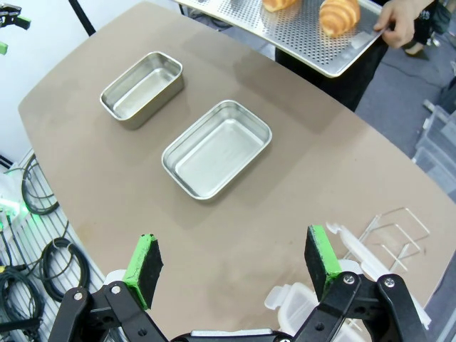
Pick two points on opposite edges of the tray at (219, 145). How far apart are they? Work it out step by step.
Physical span ~ 19.0 cm
Edges: (178, 183), (252, 113)
Apparent span = sqrt((252 - 178)**2 + (183 - 113)**2) = 102 px
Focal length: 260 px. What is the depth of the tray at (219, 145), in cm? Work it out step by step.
Depth = focal length * physical span / apparent span = 260 * 19.0 / 102 = 48.4 cm
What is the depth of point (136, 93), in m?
0.59
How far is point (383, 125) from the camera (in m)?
1.48
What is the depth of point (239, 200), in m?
0.47
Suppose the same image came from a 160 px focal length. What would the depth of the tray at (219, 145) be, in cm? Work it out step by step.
Depth = focal length * physical span / apparent span = 160 * 19.0 / 102 = 29.8 cm
